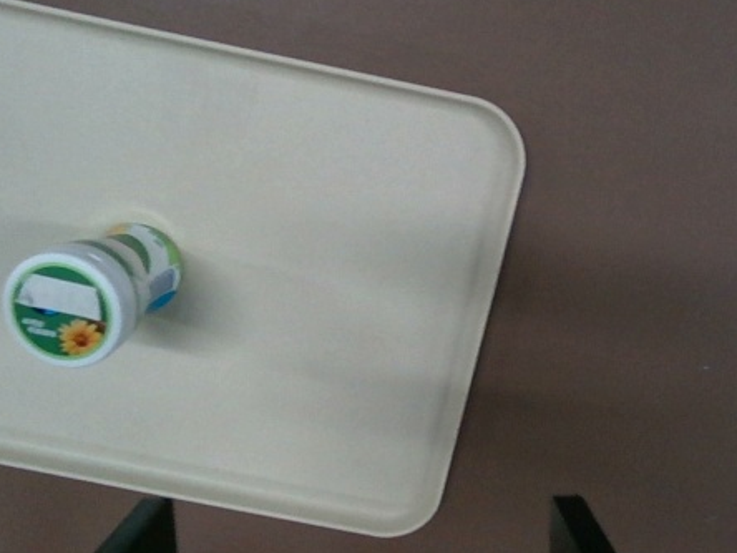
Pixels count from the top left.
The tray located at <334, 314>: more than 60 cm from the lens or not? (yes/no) No.
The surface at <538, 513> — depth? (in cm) About 40.0 cm.
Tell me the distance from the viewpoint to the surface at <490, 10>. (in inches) About 12.9 in.
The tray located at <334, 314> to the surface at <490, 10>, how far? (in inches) About 7.3 in.
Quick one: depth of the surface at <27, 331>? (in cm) About 29.6 cm.
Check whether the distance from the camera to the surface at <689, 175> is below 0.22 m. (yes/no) No.
